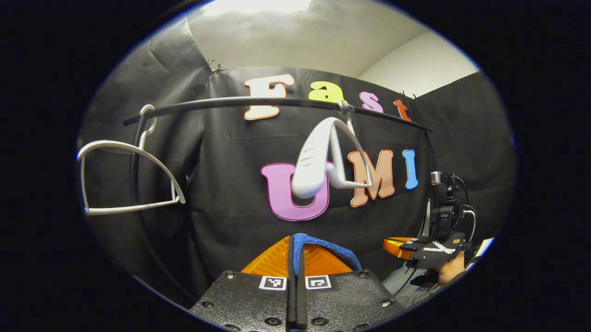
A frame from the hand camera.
Point x=282, y=116 — depth, in metres?
0.634 metres.
What's the distance to point x=395, y=147 from the camera position, in metres?
About 0.733 metres from the camera.
Point x=409, y=137: less than 1.3 metres from camera? (yes/no)
yes
Measure point x=375, y=85 to point x=379, y=156, straight line. Give it in metres.
About 0.710 metres.
What depth does the camera see point x=379, y=156 at, in metres?
About 0.691 metres from the camera.
